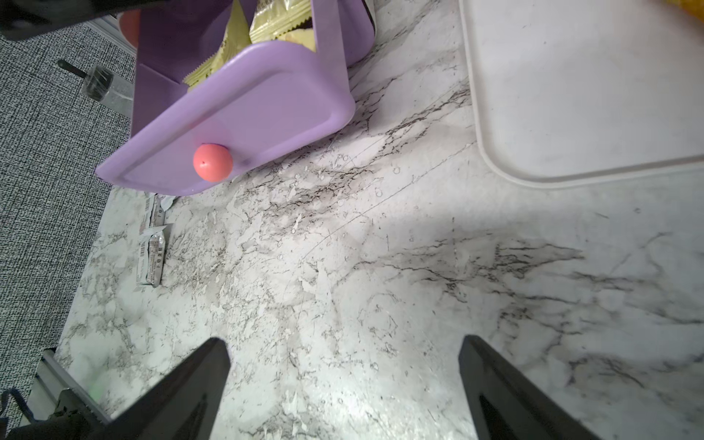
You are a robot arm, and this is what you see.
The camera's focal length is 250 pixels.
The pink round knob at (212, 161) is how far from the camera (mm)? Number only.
157
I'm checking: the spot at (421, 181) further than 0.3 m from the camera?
no
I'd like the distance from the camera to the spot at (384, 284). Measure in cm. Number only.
18
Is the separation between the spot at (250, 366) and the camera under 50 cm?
yes
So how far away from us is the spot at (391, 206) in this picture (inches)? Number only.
8
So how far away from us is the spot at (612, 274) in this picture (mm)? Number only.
123
